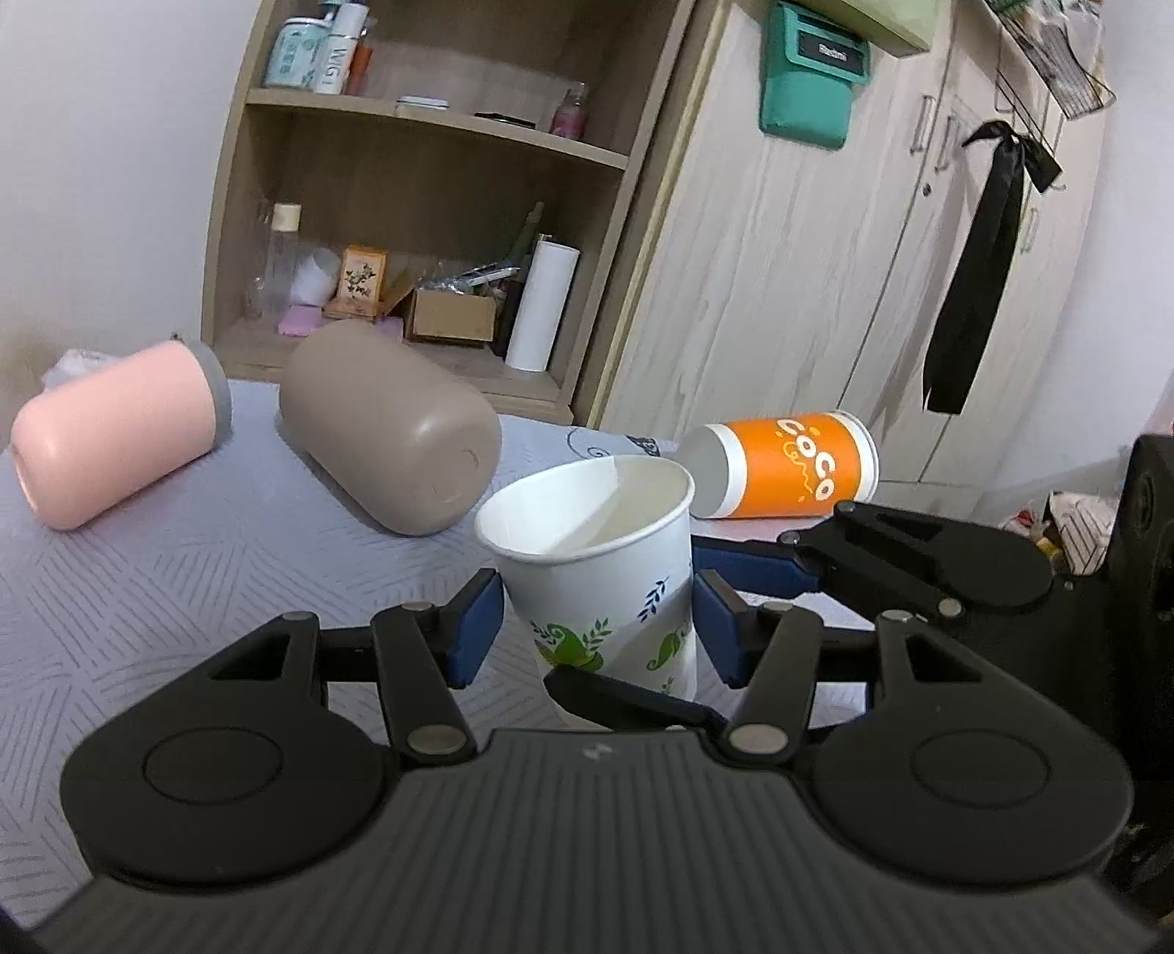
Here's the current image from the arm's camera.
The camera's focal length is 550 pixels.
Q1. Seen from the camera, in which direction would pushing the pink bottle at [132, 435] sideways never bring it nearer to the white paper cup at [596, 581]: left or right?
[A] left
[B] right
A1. [A] left

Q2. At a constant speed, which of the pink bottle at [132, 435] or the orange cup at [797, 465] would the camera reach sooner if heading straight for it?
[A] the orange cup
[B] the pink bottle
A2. [B] the pink bottle

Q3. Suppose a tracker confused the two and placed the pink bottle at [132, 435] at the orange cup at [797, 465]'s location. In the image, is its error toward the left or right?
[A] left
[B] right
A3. [B] right

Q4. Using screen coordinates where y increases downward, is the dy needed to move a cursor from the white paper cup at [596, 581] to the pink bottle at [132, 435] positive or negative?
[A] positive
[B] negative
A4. [B] negative

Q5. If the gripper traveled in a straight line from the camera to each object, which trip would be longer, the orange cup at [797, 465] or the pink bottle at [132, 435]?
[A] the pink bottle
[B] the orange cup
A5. [B] the orange cup

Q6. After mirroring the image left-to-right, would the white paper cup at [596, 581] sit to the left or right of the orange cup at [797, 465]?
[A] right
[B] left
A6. [A] right

